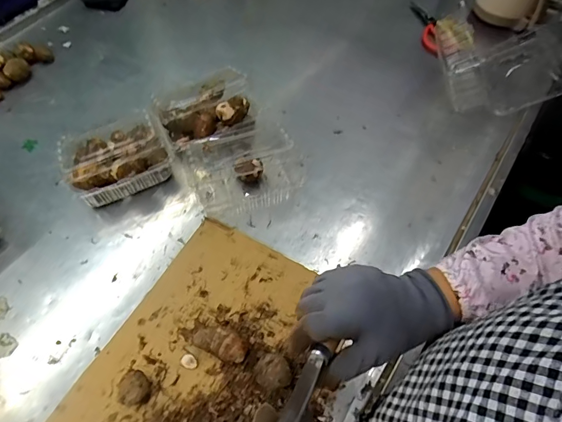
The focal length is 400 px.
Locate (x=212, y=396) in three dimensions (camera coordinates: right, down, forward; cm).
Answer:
(-8.4, 22.8, 49.2)

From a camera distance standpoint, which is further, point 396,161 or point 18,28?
point 18,28

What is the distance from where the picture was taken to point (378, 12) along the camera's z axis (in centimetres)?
101.6

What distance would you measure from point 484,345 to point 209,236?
44.1 cm

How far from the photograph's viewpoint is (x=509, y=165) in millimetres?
635

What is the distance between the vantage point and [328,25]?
3.557 ft

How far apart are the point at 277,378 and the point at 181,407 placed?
0.410ft

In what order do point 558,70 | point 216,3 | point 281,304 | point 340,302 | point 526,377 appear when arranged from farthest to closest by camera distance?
point 216,3 > point 558,70 > point 281,304 > point 340,302 > point 526,377

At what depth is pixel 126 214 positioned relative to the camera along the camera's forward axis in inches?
26.78

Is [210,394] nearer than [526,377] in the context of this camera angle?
No

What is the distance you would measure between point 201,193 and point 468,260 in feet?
1.417

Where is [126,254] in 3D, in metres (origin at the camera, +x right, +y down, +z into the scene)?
(-0.239, 0.067, 0.612)

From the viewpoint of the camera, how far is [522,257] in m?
0.359

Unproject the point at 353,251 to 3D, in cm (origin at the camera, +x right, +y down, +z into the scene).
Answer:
(10.8, 6.0, 60.9)

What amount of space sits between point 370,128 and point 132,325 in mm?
522

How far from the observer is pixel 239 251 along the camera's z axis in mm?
609

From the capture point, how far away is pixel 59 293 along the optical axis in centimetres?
57.8

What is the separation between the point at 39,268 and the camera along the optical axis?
0.602 meters

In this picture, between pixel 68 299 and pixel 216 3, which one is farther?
pixel 216 3

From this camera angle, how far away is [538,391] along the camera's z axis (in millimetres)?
215

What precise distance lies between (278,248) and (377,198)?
177mm

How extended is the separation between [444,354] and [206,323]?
339mm

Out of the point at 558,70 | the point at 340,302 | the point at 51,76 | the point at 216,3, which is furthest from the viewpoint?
the point at 216,3
